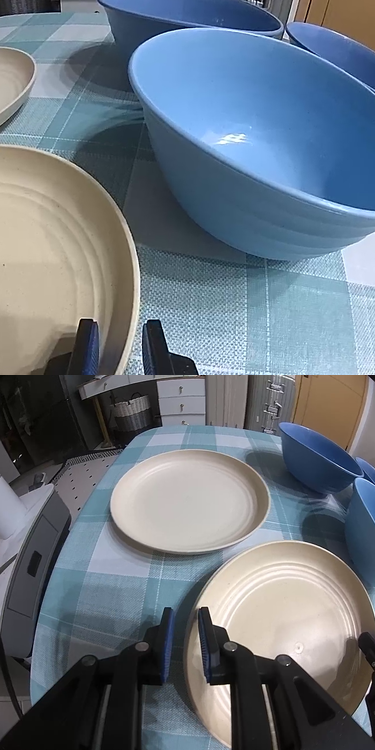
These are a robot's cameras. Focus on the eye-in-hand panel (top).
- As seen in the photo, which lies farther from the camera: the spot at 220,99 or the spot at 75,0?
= spot at 75,0
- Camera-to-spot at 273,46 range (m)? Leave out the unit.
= 0.218
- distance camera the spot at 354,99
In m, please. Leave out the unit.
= 0.207
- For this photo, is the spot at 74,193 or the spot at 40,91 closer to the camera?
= spot at 74,193
